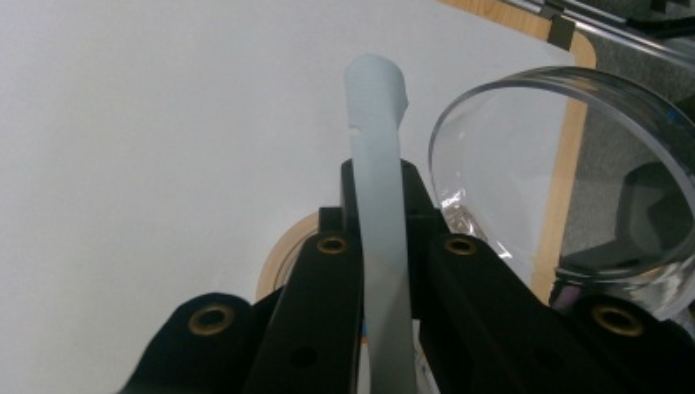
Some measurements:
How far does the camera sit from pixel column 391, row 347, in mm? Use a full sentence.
The depth of pixel column 391, row 347 is 78 mm.

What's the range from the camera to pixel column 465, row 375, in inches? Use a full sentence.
The z-distance from the camera to pixel column 465, row 375 is 2 in.

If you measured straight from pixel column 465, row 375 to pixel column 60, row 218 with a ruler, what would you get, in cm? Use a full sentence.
Measured point to point, pixel column 465, row 375 and pixel column 60, row 218 are 26 cm apart.

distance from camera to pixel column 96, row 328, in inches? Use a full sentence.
In camera coordinates, pixel column 96, row 328 has a depth of 9 in.

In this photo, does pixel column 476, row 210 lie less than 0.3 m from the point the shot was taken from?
yes

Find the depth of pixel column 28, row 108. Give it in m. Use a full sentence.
The distance from the camera to pixel column 28, row 108 is 0.24 m.

